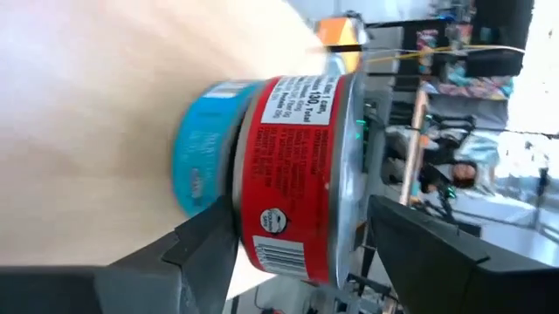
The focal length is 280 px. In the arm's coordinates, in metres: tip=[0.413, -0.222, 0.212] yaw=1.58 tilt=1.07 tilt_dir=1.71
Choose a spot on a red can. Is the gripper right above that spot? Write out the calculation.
Red can: pixel (293, 174)
Where the gripper would land: (215, 185)
Gap right in the image ~ -0.010 m, after correcting for the viewing angle (in raw pixels, the point is right of the landing spot)
Gap up in the image ~ 0.015 m
Image right, in the arm's axes = (cos(yaw), sin(yaw)) = (cos(1.58), sin(1.58)) = (-0.009, 1.000)
Image up, in the arm's axes = (-sin(yaw), cos(yaw)) = (-1.000, -0.009)
Move = gap right * image right + gap up * image up = -0.010 * (-0.009, 1.000) + 0.015 * (-1.000, -0.009) = (-0.015, -0.010) m
Goal = tip + move = (0.413, -0.222) + (-0.015, -0.010) = (0.398, -0.232) m
Distance to move = sqrt((-0.015)**2 + (-0.010)**2) = 0.018 m
Lined up (within 0.02 m)? 0.018 < 0.02, so yes
